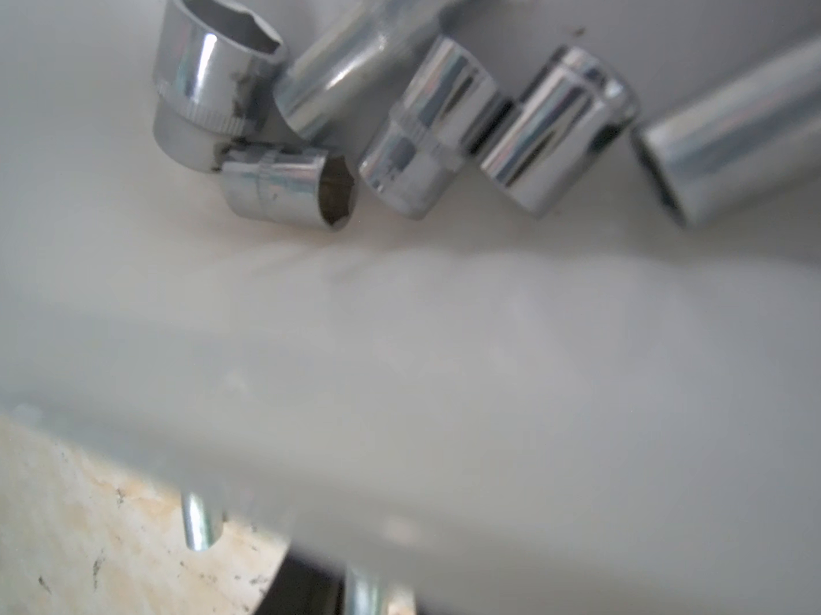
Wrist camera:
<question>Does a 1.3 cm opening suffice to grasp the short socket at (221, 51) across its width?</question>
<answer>No.</answer>
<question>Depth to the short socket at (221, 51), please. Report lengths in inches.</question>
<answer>2.9 in.</answer>
